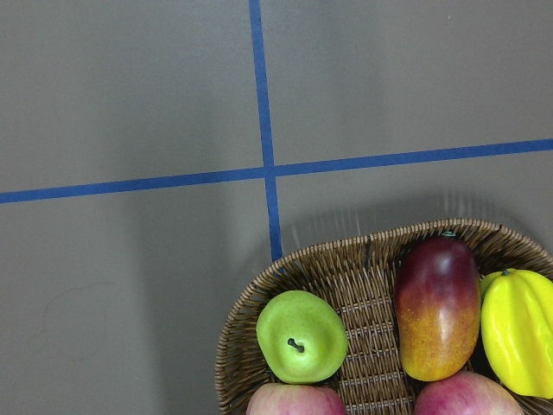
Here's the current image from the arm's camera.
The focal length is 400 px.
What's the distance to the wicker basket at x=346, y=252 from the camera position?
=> It's about 0.335 metres away.
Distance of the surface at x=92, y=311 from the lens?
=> 0.383 metres, roughly.
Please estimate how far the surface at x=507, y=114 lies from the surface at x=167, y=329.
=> Best guess: 0.373 metres.
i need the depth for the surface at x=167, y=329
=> Around 0.381 metres.
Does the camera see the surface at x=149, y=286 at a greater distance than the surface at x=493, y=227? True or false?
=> True
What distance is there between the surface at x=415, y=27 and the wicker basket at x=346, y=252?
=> It's about 0.212 metres.
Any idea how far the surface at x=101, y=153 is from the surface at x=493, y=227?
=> Roughly 0.349 metres in a straight line.
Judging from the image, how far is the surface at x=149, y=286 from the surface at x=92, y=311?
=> Best guess: 0.060 metres.
